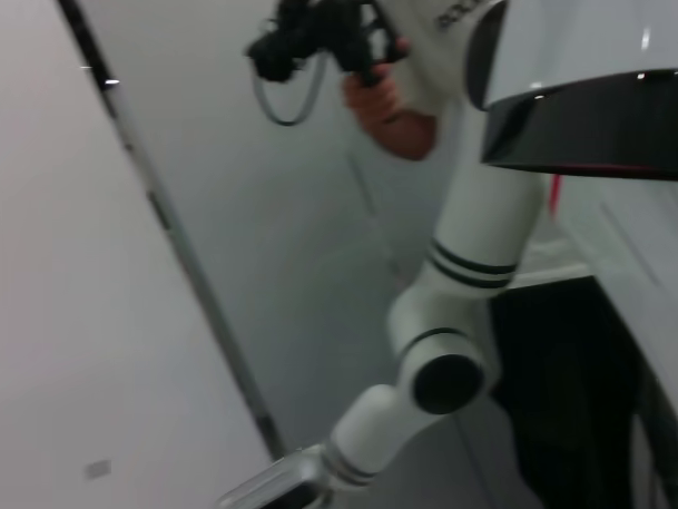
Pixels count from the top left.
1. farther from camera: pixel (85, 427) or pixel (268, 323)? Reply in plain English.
Pixel (268, 323) is further.
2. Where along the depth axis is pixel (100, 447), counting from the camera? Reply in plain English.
It's about 879 mm away.
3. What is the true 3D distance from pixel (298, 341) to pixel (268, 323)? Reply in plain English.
Around 60 mm.
